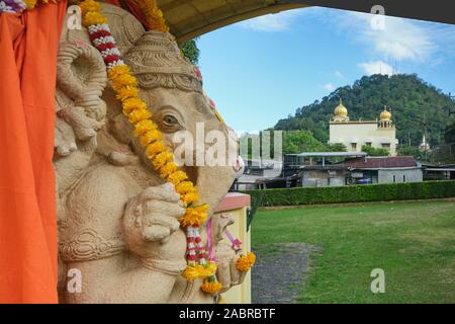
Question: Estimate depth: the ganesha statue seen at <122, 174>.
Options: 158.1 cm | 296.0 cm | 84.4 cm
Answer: 296.0 cm

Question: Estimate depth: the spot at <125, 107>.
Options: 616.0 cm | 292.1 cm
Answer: 292.1 cm

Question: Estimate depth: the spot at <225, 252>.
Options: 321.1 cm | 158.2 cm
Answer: 321.1 cm

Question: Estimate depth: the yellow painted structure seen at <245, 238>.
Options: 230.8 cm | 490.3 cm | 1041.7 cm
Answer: 490.3 cm

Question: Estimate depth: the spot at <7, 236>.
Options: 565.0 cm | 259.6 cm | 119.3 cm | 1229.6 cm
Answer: 259.6 cm

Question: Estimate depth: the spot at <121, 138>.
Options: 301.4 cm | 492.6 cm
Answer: 301.4 cm

